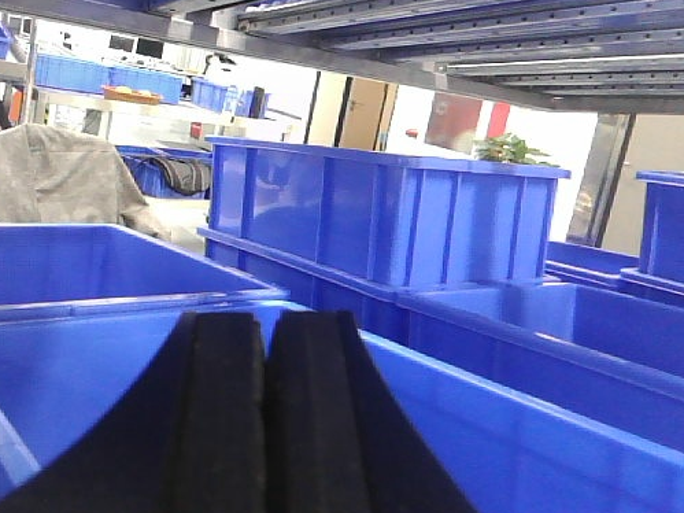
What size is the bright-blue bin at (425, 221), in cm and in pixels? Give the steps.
Actual span ≈ 49.3 cm
Edge pixels: (212, 202), (547, 233)
Span in the image = √((547 − 212)² + (233 − 202)²) = 336 px
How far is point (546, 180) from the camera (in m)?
0.94
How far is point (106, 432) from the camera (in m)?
0.09
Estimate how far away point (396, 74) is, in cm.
128.4
